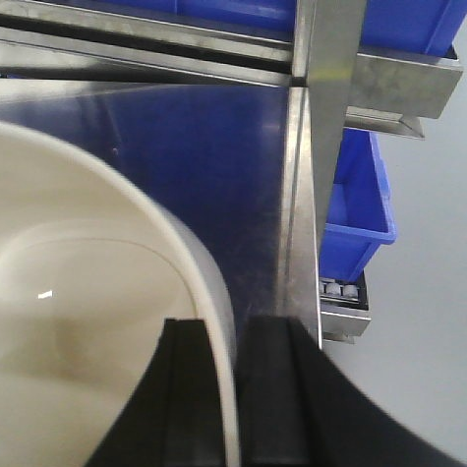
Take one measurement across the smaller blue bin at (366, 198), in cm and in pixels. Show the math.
True span ≈ 34.2 cm
Endpoints: (351, 281), (377, 145)
Span in pixels = √((377 - 351)² + (281 - 145)²) = 138 px
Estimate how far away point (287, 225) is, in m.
0.386
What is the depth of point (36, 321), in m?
0.178
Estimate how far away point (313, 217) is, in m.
0.394
